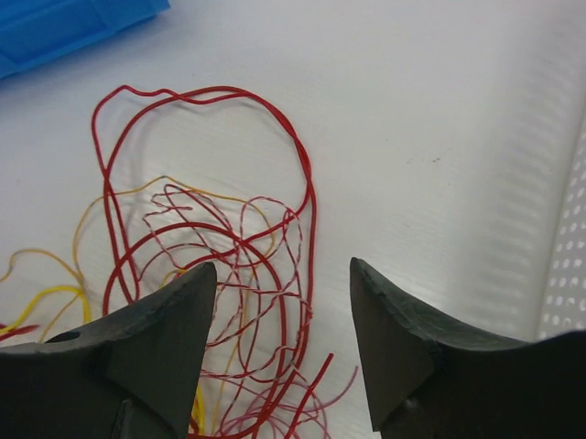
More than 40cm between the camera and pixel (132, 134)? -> no
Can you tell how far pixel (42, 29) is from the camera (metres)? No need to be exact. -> Maybe 0.22m.
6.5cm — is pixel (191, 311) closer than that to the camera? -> no
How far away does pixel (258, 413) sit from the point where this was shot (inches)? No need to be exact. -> The camera is 9in from pixel (258, 413).
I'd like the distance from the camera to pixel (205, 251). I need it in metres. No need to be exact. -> 0.24m or so.
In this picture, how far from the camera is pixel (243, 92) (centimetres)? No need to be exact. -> 26cm or so.
